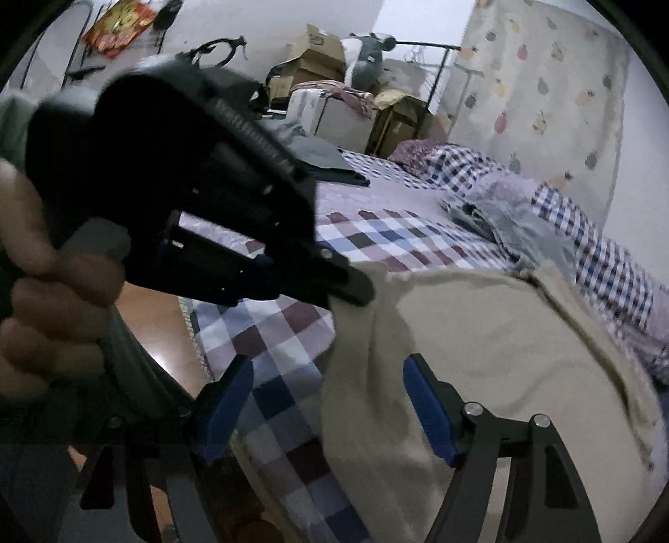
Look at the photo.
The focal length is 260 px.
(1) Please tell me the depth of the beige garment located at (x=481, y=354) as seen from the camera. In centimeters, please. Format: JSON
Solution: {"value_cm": 17.8}
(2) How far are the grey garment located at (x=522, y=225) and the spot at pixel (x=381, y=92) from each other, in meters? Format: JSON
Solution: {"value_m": 1.346}
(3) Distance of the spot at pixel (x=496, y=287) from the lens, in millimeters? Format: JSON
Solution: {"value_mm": 279}
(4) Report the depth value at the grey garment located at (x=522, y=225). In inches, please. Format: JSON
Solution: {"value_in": 19.0}
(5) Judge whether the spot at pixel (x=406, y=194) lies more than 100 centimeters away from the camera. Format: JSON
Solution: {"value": false}
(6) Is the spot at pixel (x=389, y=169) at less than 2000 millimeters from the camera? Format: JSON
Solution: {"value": true}
